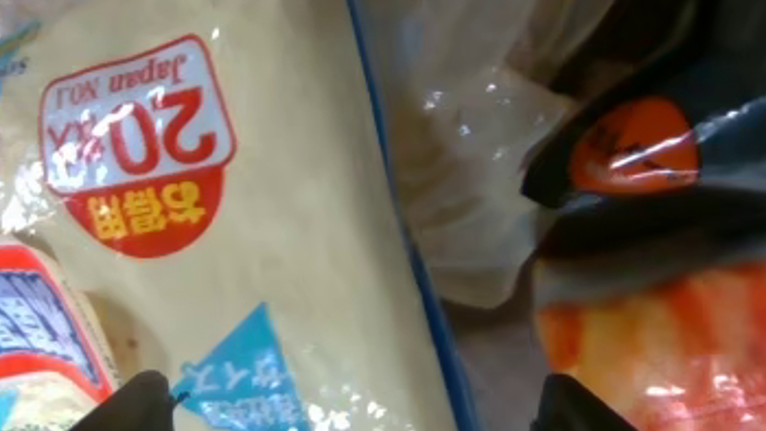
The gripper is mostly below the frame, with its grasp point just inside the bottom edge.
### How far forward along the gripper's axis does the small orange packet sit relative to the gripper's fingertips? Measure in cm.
2.2cm

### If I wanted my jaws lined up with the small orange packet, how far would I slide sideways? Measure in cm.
right 6.4cm

